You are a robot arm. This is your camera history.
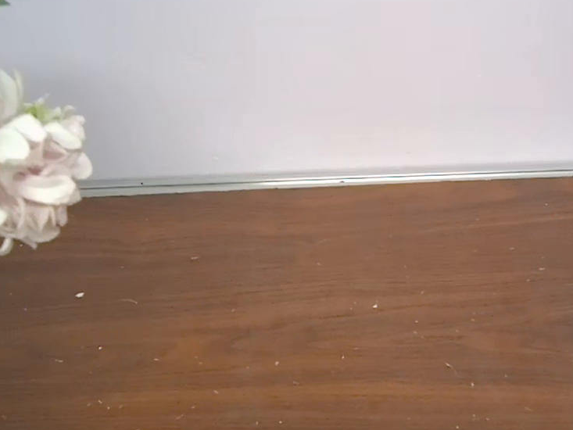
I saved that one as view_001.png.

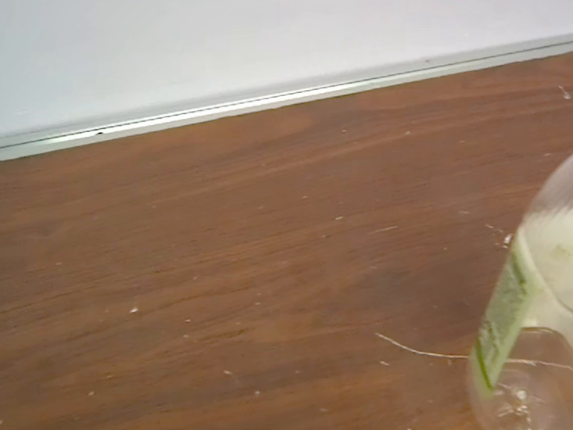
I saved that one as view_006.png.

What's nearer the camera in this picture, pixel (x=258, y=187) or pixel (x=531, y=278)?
Pixel (x=531, y=278).
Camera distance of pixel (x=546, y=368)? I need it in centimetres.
21.1 cm.
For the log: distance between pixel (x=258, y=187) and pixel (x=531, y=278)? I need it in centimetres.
24.6 cm.
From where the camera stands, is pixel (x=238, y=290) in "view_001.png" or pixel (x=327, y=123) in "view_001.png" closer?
Pixel (x=238, y=290) in "view_001.png".
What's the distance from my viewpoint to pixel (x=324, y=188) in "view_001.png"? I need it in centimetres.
53.9 cm.
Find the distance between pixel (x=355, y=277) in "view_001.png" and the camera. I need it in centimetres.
43.3 cm.
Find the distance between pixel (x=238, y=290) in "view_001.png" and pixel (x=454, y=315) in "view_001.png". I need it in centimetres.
17.4 cm.
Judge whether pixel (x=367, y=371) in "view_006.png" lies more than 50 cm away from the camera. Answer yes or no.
No.
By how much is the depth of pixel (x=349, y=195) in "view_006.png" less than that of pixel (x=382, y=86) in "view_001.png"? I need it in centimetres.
12.2 cm.
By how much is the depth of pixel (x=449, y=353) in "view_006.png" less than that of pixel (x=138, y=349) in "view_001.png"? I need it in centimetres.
8.4 cm.
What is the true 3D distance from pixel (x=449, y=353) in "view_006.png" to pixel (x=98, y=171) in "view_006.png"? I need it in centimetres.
28.9 cm.
